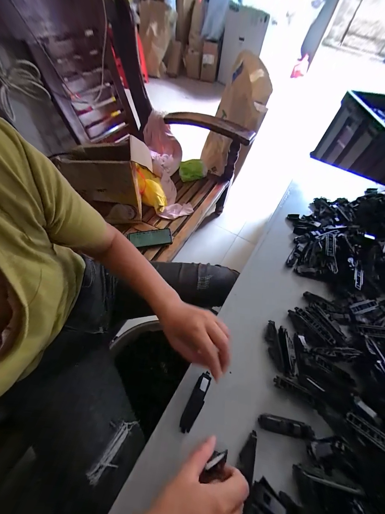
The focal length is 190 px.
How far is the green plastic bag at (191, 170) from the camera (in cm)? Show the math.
Edge pixels: (179, 170), (206, 170)
True span across the line of sight: about 14.1 cm
Span in the image = 206 - 179 = 27 px
Depth = focal length * true span / span in the image = 190 * 14.1 / 27 = 99.2 cm
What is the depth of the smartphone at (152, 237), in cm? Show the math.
Edge pixels: (129, 241), (172, 235)
True span across the line of sight: about 16.9 cm
Span in the image = sqrt((172 - 129)^2 + (241 - 235)^2) = 43 px
Depth = focal length * true span / span in the image = 190 * 16.9 / 43 = 74.7 cm
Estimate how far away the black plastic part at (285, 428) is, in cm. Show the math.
Edge pixels: (257, 420), (314, 433)
True span across the line of sight: about 8.6 cm
Span in the image = sqrt((314 - 257)^2 + (433 - 420)^2) = 58 px
Depth = focal length * true span / span in the image = 190 * 8.6 / 58 = 28.2 cm
